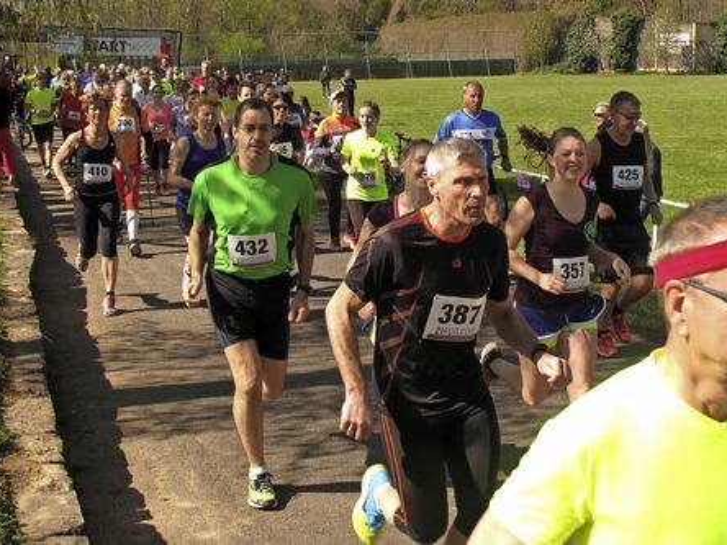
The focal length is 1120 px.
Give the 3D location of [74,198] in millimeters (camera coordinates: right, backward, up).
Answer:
(-2613, -10110, 666)

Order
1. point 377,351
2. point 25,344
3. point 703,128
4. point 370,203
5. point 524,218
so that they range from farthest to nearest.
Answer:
point 703,128 > point 370,203 > point 25,344 > point 524,218 > point 377,351

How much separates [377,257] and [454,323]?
15.9 inches

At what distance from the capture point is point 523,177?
10348 millimetres

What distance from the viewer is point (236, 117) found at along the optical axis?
20.2 feet

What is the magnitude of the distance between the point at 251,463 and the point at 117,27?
8010 millimetres

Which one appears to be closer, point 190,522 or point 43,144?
point 190,522

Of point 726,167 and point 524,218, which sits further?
point 726,167

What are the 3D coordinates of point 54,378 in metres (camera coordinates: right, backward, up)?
(-2.22, -8.02, -0.76)

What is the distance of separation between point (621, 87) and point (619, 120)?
50952mm

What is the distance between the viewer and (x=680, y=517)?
7.06 feet

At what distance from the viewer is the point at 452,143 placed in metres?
4.45

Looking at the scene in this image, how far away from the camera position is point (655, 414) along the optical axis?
86.0 inches

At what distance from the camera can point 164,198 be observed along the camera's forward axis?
1813 centimetres

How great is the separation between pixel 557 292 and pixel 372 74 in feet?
244

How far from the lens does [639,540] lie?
7.10 ft

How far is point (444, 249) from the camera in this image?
14.6ft

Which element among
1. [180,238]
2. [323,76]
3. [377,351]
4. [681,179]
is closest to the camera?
[377,351]

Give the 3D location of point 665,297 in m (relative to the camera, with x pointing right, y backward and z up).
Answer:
(0.62, -2.29, -0.05)

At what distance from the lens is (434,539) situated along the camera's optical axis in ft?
14.7

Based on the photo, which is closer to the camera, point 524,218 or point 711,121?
point 524,218

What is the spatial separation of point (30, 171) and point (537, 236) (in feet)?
55.4

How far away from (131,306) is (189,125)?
232 centimetres
